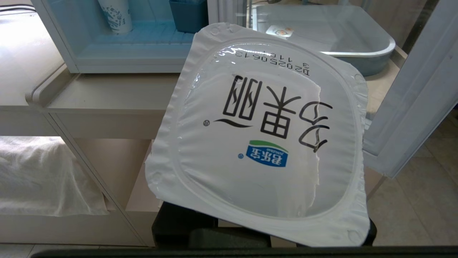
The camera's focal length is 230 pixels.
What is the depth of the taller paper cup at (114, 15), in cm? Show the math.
Actual size: about 6.0 cm
Edges: (106, 17), (129, 12)
Size in pixels = sqrt((129 - 106)^2 + (17 - 12)^2) = 24 px
Depth = focal length * actual size / size in pixels = 230 * 6.0 / 24 = 57.5 cm
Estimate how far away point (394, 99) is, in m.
0.27
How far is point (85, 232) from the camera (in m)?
1.00
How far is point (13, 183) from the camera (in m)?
0.85
